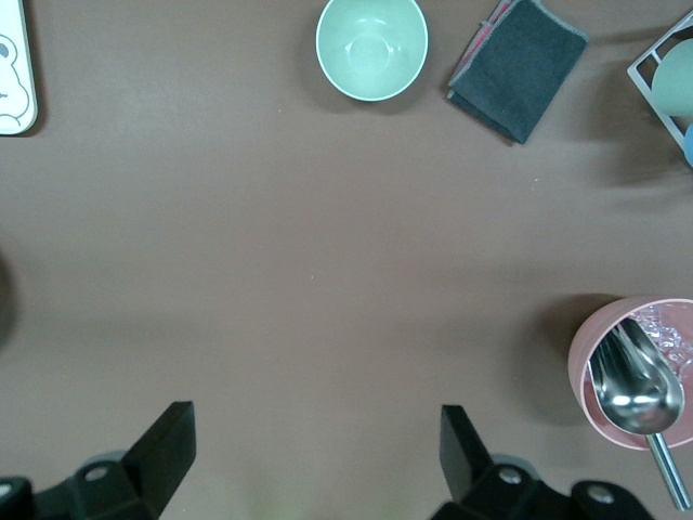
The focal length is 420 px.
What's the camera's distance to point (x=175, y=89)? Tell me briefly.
49.8 cm or so.
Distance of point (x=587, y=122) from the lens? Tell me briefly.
I'd estimate 51.6 cm.
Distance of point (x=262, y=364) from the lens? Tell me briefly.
Depth: 57.8 cm.
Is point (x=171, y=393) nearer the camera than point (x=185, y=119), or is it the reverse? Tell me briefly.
Point (x=185, y=119) is closer.
